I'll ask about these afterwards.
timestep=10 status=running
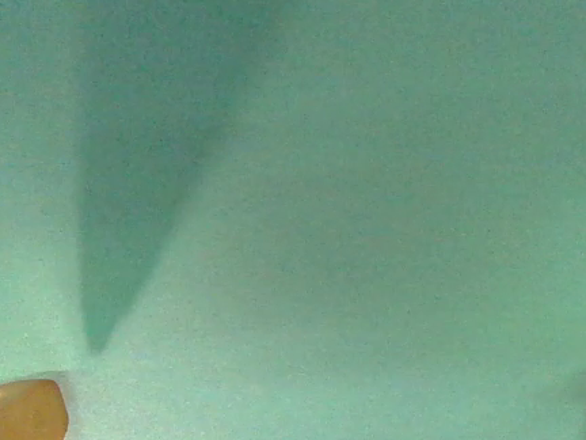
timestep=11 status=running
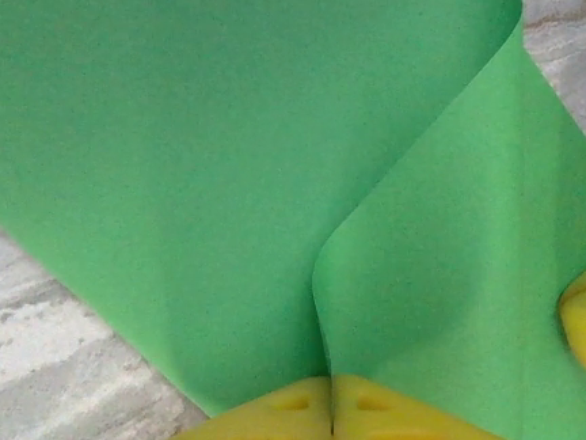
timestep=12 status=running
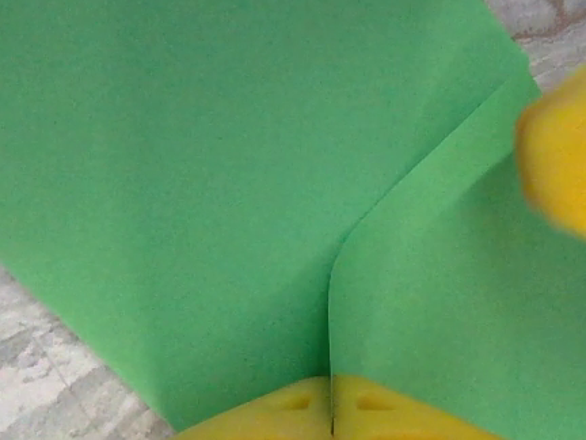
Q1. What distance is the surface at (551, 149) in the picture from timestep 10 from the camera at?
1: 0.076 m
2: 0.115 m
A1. 1: 0.076 m

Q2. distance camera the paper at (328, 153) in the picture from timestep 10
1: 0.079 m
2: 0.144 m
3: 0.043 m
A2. 1: 0.079 m

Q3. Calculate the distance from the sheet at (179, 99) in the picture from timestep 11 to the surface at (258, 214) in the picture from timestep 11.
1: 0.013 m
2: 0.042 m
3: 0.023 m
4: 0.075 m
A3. 3: 0.023 m

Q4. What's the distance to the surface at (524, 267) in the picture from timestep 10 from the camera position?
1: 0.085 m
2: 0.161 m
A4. 1: 0.085 m

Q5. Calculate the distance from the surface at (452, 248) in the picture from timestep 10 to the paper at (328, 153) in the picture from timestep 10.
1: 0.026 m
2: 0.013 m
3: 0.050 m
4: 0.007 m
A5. 1: 0.026 m

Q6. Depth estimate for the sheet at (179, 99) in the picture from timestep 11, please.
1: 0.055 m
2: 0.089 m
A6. 2: 0.089 m

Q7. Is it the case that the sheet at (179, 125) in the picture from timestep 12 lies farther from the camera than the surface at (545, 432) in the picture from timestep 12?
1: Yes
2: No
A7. 2: No

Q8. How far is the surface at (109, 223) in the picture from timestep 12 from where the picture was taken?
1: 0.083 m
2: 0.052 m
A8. 1: 0.083 m

